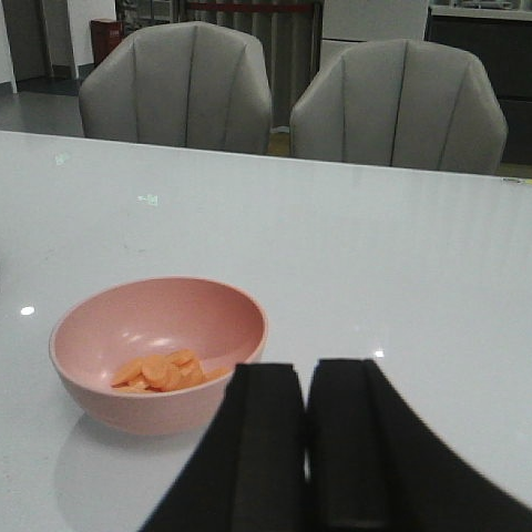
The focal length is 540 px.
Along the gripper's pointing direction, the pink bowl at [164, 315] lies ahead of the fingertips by 27.4 centimeters.
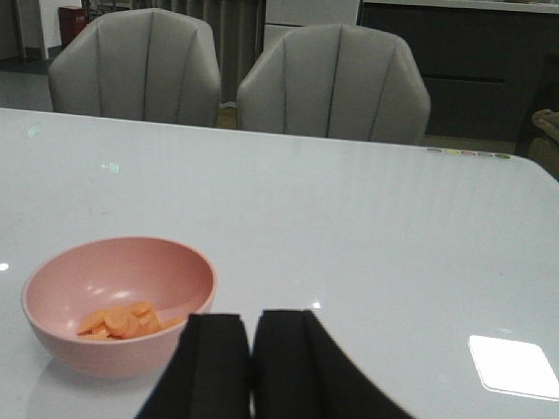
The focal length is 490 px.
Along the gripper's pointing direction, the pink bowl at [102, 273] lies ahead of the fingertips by 26.6 centimeters.
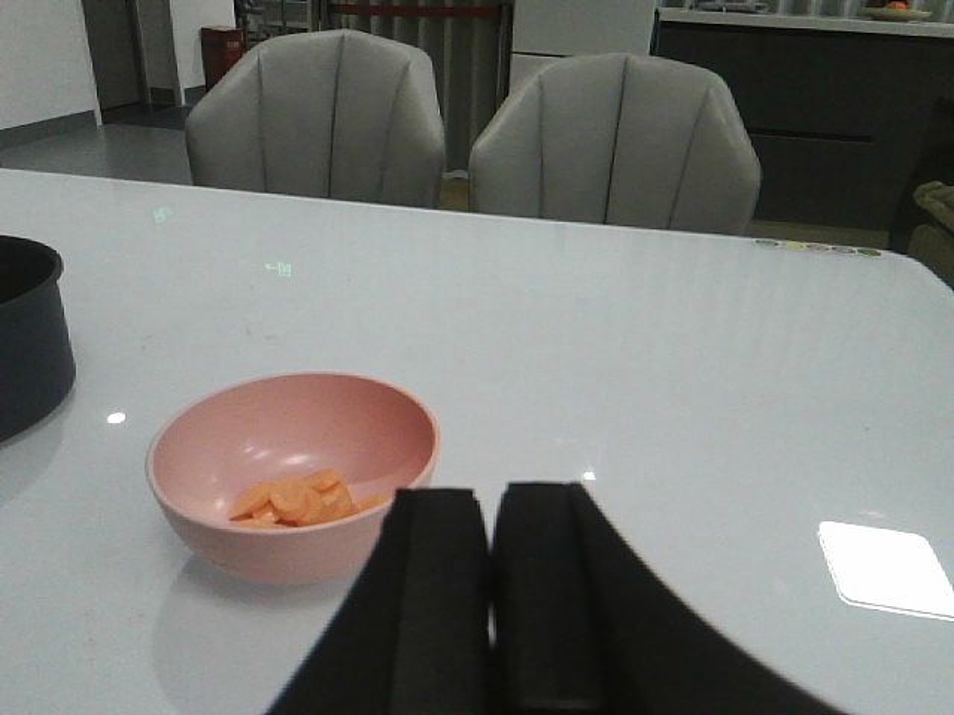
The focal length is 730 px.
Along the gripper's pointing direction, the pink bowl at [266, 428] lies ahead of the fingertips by 26.6 centimeters.
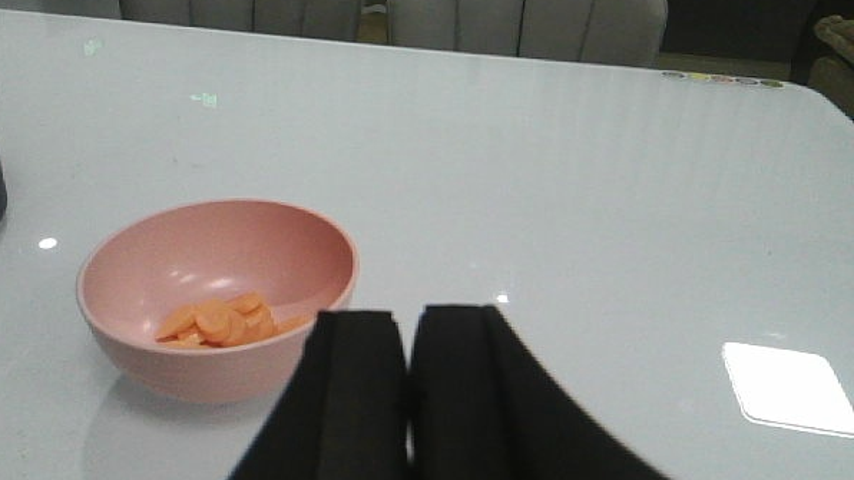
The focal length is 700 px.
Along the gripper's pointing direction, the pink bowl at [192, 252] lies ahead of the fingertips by 26.7 centimeters.
